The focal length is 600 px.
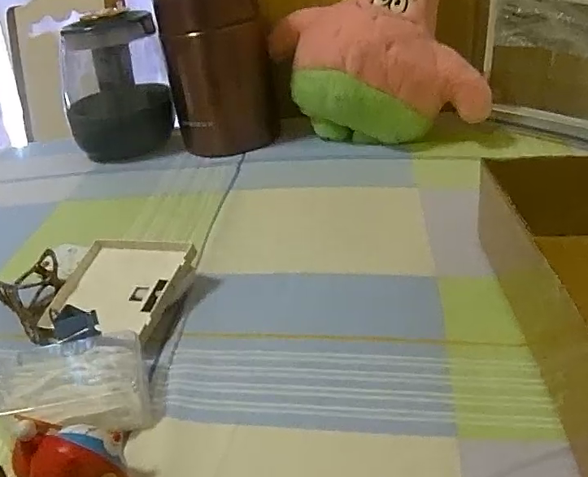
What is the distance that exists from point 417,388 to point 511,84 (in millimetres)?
436

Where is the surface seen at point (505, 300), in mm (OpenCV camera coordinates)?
(135, 35, 372)

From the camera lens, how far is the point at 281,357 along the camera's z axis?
1.121 ft

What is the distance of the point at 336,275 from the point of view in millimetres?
416

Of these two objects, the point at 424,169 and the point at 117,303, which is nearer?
the point at 117,303

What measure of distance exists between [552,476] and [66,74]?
62.2 cm

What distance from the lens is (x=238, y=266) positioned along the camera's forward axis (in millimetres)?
437

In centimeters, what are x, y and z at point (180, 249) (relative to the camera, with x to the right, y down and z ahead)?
(-7.7, 0.7, 41.4)

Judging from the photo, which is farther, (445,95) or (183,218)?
(445,95)

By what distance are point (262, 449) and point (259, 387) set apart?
0.150 ft

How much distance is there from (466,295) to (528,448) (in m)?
0.132

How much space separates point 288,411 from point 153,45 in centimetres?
47.9

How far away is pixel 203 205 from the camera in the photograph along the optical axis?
0.536 m

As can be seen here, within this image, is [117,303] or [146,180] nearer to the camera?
[117,303]

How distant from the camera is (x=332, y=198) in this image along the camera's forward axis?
523 mm

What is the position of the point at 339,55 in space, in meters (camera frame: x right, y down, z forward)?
(0.046, -0.178, 0.571)

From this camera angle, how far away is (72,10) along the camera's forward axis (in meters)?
1.254

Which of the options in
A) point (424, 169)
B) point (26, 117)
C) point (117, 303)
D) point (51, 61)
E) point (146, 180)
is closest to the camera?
point (117, 303)

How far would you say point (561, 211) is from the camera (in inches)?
16.61

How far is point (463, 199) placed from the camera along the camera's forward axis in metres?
0.502

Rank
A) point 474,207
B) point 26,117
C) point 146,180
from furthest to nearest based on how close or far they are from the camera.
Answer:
point 26,117 > point 146,180 > point 474,207

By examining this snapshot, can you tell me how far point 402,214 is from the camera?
48.6 centimetres

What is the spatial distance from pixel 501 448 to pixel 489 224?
17.0cm
